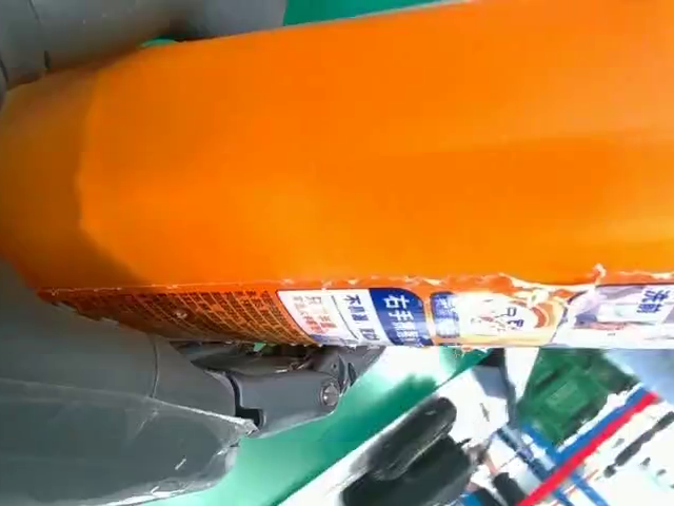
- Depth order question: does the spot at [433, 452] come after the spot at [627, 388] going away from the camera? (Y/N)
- N
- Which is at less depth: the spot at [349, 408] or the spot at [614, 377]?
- the spot at [349, 408]
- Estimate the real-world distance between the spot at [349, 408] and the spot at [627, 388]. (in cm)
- 247 cm
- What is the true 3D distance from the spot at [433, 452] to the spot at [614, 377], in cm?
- 215 cm
